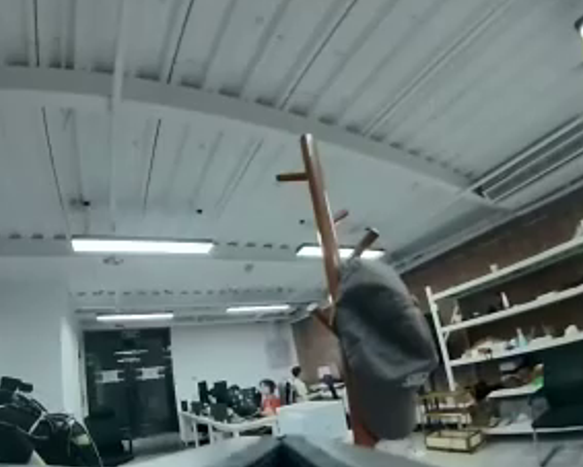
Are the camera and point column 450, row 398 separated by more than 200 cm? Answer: Yes
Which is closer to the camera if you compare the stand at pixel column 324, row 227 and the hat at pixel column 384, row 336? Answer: The hat
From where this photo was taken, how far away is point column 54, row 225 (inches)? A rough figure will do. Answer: About 102 in
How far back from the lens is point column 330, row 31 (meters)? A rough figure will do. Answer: About 1.56 m
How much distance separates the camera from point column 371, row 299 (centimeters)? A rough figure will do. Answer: About 40 cm
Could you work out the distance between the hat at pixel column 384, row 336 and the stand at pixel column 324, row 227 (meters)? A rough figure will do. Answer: About 0.23 m
